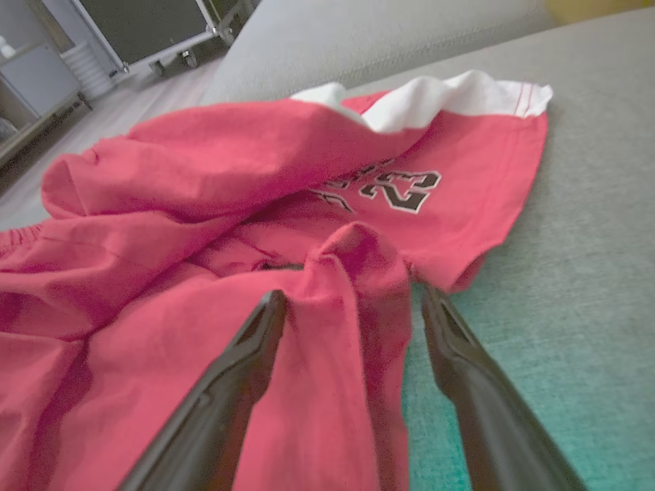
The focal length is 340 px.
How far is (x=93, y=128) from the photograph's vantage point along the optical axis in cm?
217.8

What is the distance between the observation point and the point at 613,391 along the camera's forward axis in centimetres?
9.6

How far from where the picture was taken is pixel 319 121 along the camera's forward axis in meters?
0.143

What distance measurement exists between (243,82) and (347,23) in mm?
178

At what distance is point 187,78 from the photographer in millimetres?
2230

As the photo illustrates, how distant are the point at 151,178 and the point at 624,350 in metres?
0.195

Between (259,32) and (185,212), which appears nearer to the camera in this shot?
(185,212)

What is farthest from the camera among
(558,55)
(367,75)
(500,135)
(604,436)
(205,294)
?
(367,75)

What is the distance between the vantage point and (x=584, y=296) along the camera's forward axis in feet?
0.386

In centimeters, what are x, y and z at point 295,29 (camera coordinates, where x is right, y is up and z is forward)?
(-5.2, 35.1, 57.8)

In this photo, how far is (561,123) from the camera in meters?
0.185

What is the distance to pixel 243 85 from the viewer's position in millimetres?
524

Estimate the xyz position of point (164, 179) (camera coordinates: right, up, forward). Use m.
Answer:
(-0.071, 0.029, 0.154)

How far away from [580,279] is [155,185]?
0.179m

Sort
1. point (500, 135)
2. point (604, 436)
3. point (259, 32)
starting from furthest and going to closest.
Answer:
point (259, 32)
point (500, 135)
point (604, 436)

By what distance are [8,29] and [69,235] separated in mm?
3412

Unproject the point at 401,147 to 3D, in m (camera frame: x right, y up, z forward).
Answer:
(0.037, 0.049, 0.172)

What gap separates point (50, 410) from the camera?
0.448ft

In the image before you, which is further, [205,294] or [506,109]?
[506,109]

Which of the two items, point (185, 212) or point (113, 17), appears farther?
point (113, 17)

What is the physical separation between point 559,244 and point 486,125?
8.2 centimetres

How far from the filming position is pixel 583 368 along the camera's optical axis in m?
0.103

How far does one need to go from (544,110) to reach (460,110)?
44 millimetres
